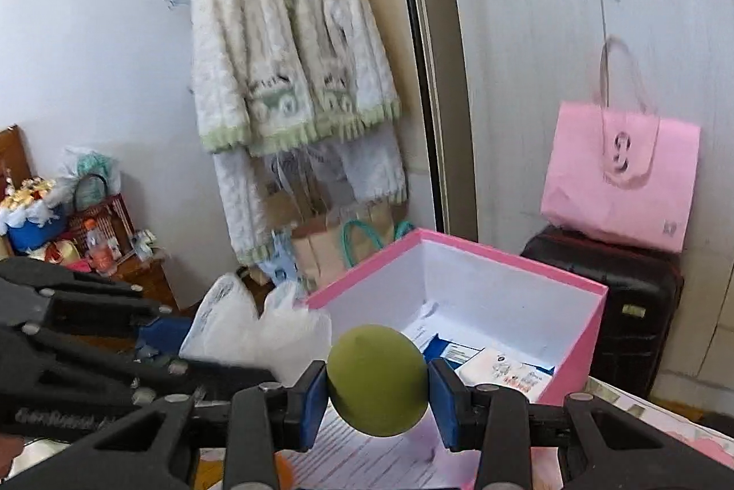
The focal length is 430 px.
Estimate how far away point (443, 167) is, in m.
1.265
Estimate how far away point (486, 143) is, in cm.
100.7
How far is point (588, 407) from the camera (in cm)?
8.2
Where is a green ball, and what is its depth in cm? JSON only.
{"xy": [377, 373], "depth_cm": 12.9}
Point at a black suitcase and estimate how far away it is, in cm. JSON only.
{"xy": [644, 282], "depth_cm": 70.3}
